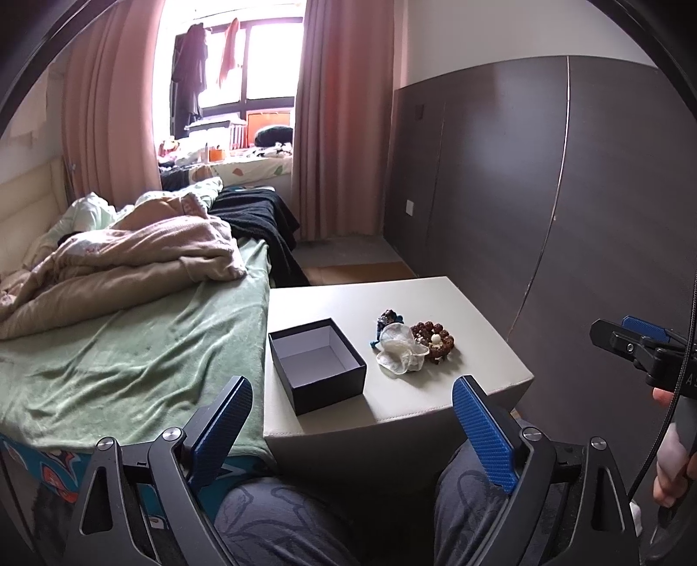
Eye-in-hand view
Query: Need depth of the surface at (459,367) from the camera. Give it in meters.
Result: 0.411 metres.
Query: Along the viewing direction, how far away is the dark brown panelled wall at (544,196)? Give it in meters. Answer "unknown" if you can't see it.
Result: Around 0.612 metres.
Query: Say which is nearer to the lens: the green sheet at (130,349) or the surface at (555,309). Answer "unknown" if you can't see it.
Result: It looks like the green sheet at (130,349) is nearer.
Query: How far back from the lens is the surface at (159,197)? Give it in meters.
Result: Maybe 0.670 metres.
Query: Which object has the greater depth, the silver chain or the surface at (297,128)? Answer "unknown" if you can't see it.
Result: unknown
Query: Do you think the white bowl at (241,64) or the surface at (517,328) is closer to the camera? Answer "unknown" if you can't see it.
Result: unknown
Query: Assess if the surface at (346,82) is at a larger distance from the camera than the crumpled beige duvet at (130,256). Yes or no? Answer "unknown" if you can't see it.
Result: yes
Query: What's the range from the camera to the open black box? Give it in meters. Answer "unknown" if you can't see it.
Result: The camera is 0.407 metres from the open black box.
